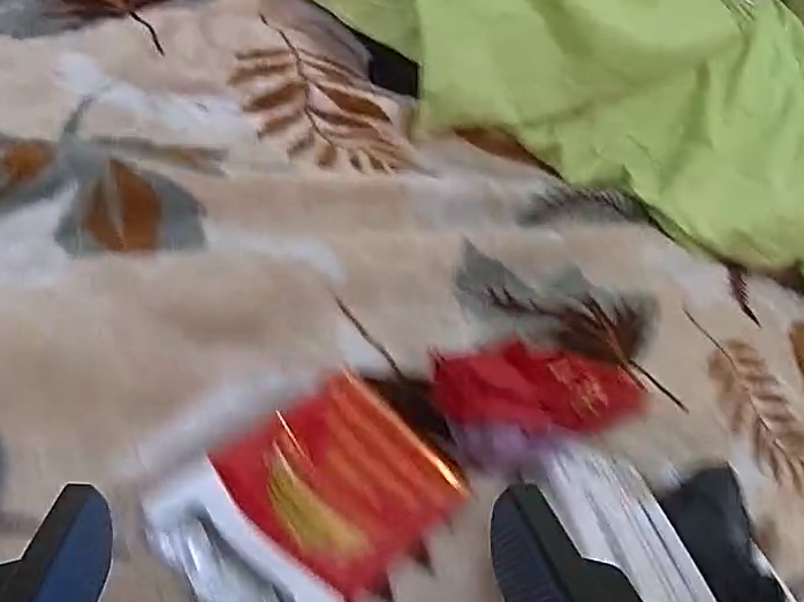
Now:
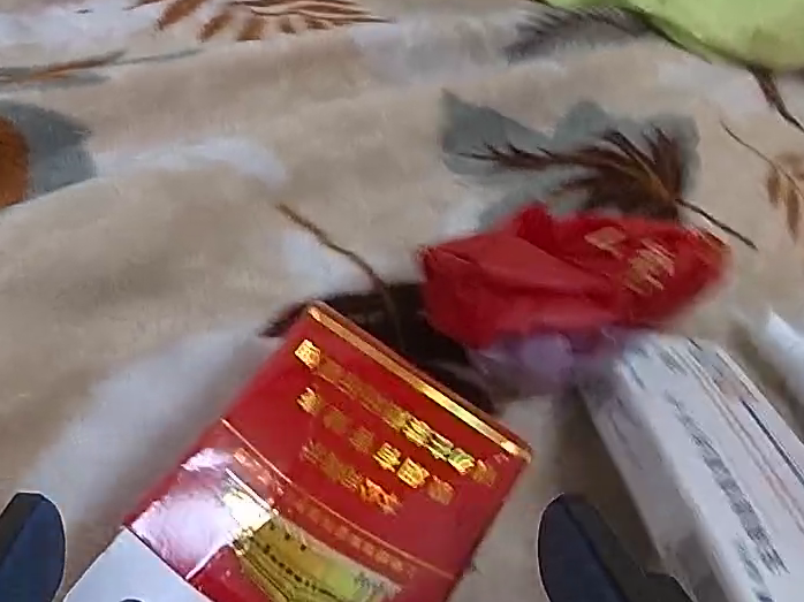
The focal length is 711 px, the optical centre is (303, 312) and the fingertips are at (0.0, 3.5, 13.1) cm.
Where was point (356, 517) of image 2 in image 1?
[353, 502]
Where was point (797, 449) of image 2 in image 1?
[681, 552]
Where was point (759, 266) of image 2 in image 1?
[684, 422]
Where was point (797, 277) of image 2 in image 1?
[715, 438]
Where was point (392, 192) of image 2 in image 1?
[415, 308]
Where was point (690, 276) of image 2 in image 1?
[619, 411]
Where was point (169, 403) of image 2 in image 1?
[249, 412]
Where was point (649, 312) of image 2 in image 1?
[583, 428]
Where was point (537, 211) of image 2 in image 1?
[517, 343]
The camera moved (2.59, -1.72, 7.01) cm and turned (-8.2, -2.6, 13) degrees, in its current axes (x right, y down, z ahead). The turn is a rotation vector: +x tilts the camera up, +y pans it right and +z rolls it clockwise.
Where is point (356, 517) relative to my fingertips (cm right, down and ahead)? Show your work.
Same point in image 1: (353, 502)
Lens distortion: small
Without the rotation = (353, 502) rotated by (8.2, 2.6, -13) degrees = (413, 379)
Parallax in y = 379 − 517 = -138 px
Pixels from centre = 379 − 312 = 67 px
Depth = (focal length × move down − pixels from centre × move ahead) / parallax = (711 × (-1.72) − 67 × 7.01) / (-138) = (-1222.92 − 469.67) / (-138) = -1692.59 / (-138) = 12.3 cm
Right of the camera = (x − centre x) × depth / focal length = (356 − 303) × 12.3 / 711 = 0.9 cm
Down from the camera = (y − centre y) × depth / focal length = (517 − 312) × 12.3 / 711 = 3.5 cm
Offset = (right, down, depth) − fingertips = (0.9, 3.5, 12.3) − (0.0, 3.5, 13.1) = (0.9, 0.0, -0.8) cm
Between the fingers? yes
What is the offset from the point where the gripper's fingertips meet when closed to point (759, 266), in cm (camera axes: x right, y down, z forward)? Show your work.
Same point in image 1: (684, 422)
Lens distortion: too large to triangulate
Depth by eye ≈ 25.3 cm
Right of the camera ≈ 19.1 cm
Down from the camera ≈ -1.9 cm
Offset = (right, down, depth) − fingertips = (19.1, -1.9, 25.3) − (0.0, 3.5, 13.1) = (19.1, -5.4, 12.2) cm
Between the fingers? no
